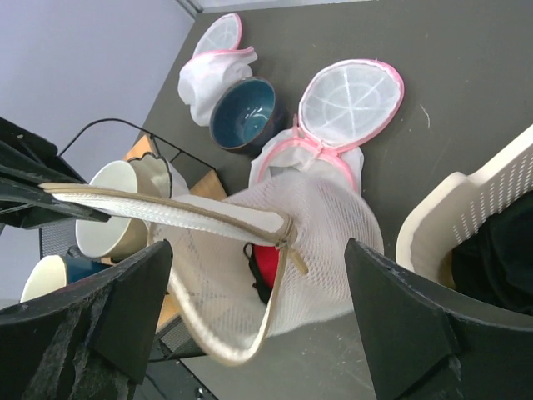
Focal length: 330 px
camera range to the blue bowl at column 246, row 117 (cm)	62
width of the blue bowl at column 246, row 117 (cm)	14
